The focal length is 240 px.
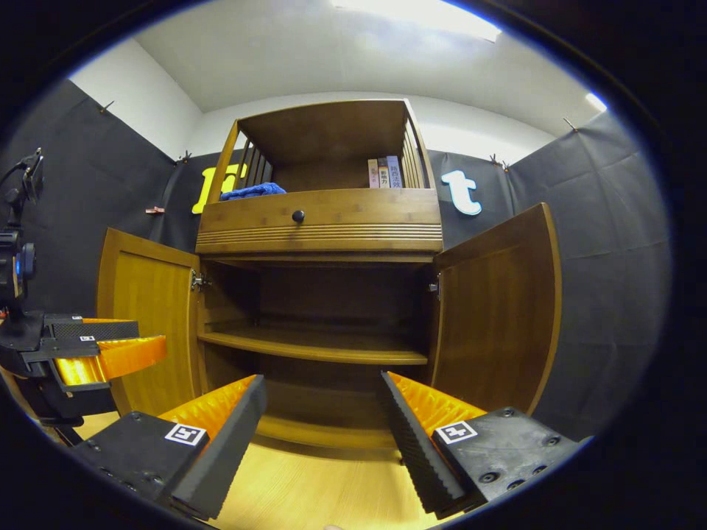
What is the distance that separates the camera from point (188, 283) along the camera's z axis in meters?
0.457

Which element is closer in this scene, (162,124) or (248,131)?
(248,131)

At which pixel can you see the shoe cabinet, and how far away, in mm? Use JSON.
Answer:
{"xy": [319, 220], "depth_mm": 475}

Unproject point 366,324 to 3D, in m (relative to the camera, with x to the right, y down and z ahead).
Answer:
(0.046, 0.224, 0.757)

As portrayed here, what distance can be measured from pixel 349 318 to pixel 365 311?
59 millimetres

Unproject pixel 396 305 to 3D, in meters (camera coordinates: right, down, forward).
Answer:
(0.146, 0.151, 0.770)

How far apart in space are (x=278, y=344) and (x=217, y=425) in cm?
46.2

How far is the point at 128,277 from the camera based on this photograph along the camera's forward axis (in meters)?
0.281

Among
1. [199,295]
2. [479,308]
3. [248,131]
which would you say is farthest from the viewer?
[248,131]

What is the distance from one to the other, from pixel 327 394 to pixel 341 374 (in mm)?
106

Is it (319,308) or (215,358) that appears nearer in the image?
(215,358)

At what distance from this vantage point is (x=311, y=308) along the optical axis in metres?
0.779

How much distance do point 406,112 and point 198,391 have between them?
1083 millimetres

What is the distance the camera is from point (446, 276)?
0.388 meters

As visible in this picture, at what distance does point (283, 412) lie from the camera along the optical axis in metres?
0.548

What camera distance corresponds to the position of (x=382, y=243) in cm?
45.3

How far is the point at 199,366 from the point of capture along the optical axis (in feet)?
1.490

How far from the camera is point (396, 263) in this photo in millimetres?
493
